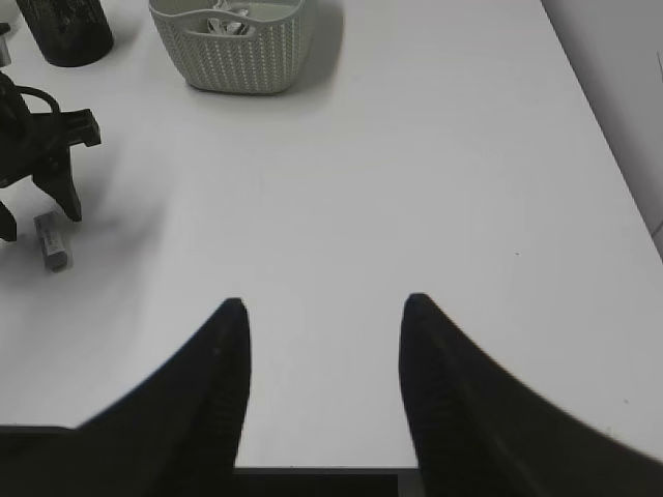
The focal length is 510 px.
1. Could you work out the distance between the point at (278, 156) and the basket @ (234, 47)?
approximately 0.108 m
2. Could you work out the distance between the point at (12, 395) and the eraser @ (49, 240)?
approximately 0.119 m
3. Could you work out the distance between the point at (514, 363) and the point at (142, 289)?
approximately 0.272 m
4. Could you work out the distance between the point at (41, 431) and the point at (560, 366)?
approximately 0.339 m
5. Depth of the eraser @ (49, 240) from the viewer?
approximately 0.399 m
